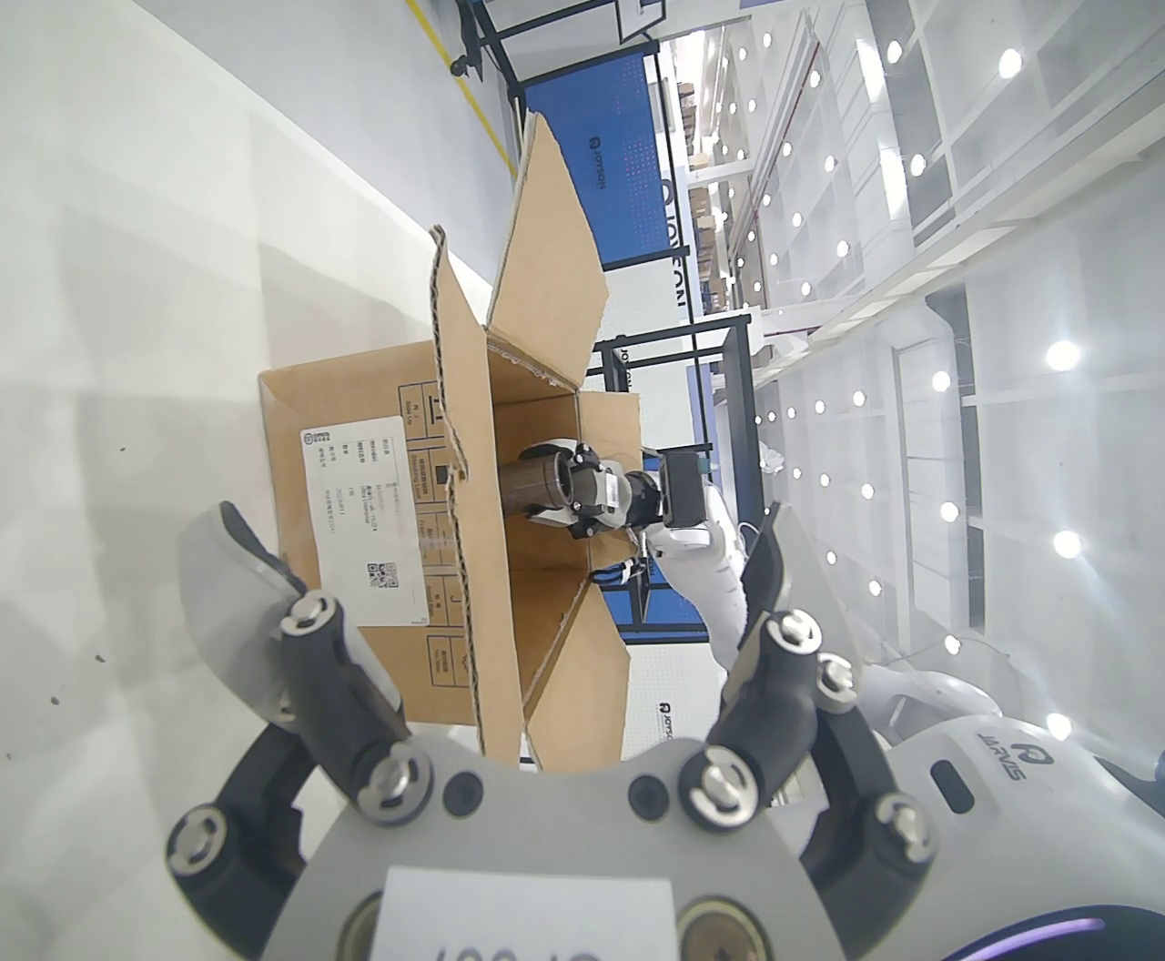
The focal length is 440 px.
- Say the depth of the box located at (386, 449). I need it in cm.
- Approximately 25.7 centimeters
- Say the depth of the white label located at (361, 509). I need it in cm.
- Approximately 26.6 centimeters
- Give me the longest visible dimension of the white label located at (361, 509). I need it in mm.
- Approximately 127 millimeters
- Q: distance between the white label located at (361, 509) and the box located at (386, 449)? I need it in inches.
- Approximately 1.6 inches
